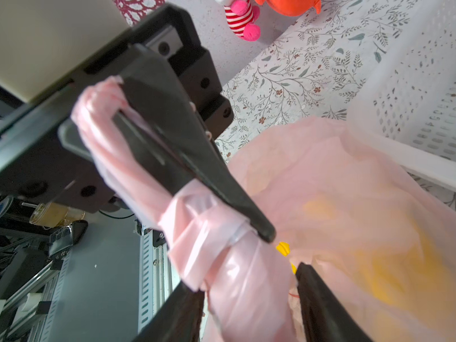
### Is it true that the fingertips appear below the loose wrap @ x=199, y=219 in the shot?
yes

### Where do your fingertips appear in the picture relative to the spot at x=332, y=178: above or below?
below

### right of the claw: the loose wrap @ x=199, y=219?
no

